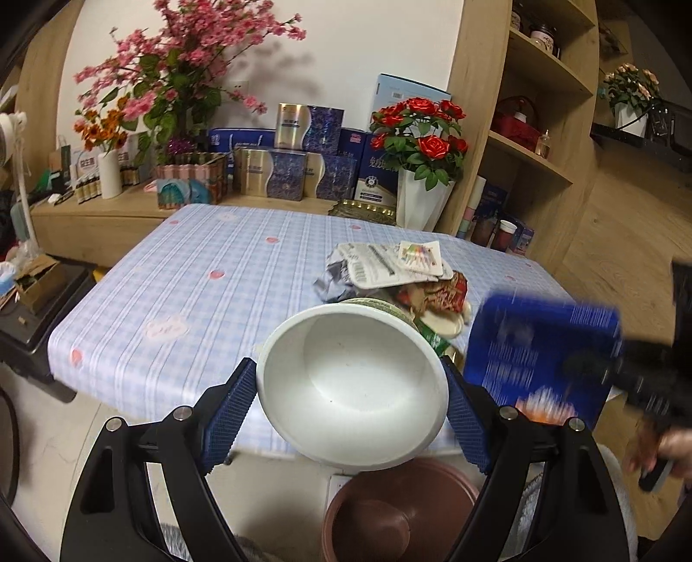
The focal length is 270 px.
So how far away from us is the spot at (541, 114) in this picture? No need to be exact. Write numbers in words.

Twenty-eight inches.

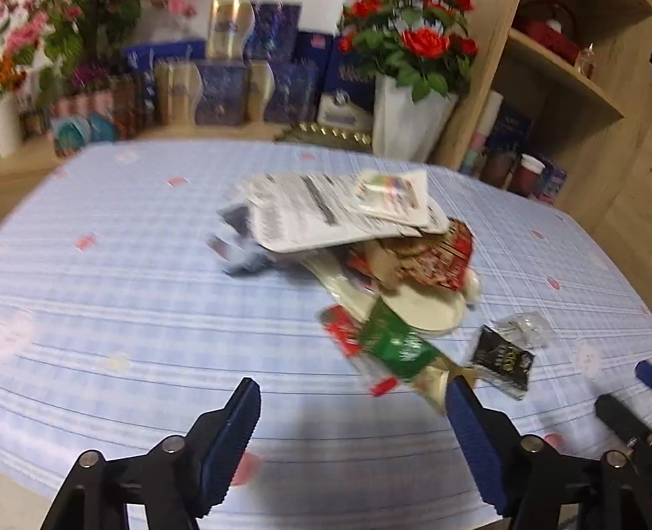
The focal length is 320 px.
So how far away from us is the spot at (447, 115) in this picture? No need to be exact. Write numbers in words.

Twenty-three inches.

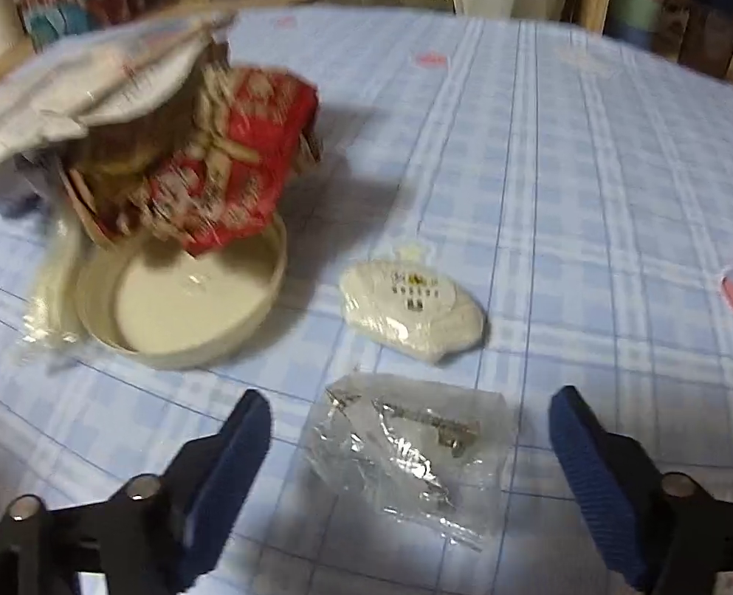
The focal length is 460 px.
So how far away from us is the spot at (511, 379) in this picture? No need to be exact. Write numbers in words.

Six inches.

